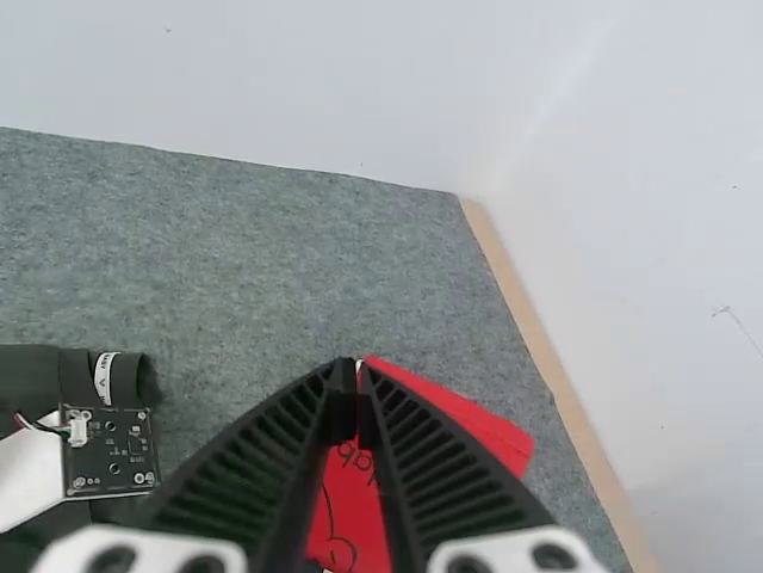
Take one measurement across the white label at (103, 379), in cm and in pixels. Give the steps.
True size: about 3.5 cm
Edge pixels: (101, 399), (107, 352)
Size in pixels = sqrt((107 - 101)^2 + (399 - 352)^2) = 47 px
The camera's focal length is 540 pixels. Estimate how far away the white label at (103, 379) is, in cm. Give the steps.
Depth = focal length * true size / size in pixels = 540 * 3.5 / 47 = 40.2 cm
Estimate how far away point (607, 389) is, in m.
0.569
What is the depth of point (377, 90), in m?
0.543
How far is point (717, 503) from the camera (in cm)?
47.8
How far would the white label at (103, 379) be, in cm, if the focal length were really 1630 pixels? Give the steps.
Depth = focal length * true size / size in pixels = 1630 * 3.5 / 47 = 121.4 cm
